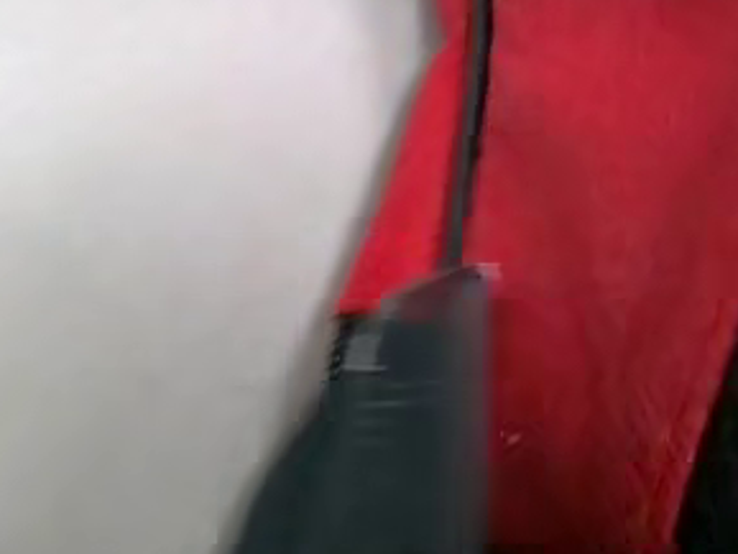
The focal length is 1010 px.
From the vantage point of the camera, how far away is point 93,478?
137mm

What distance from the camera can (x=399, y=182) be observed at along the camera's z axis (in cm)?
13.6

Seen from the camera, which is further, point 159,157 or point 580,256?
point 159,157

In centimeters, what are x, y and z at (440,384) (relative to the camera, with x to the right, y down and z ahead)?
(0.6, 0.8, 8.1)

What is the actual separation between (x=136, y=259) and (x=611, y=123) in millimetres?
69

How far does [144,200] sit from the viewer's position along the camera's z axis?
15.2 cm

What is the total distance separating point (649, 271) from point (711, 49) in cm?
2.9

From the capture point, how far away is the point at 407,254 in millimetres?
126

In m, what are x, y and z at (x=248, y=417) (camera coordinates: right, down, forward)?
(-0.014, 0.017, 0.131)

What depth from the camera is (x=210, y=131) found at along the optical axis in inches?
6.00

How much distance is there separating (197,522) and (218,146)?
0.053 meters

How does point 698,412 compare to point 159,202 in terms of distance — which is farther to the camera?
point 159,202

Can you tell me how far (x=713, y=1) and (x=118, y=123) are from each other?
9.1 cm

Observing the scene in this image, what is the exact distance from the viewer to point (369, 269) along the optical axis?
0.433 feet

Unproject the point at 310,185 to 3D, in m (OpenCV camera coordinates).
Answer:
(-0.008, -0.013, 0.143)

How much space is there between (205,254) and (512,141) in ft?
0.153

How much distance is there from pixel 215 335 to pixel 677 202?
0.063 metres

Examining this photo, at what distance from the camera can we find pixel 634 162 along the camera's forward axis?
114 mm

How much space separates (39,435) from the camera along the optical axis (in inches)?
5.57

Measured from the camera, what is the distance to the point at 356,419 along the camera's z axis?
7.8cm
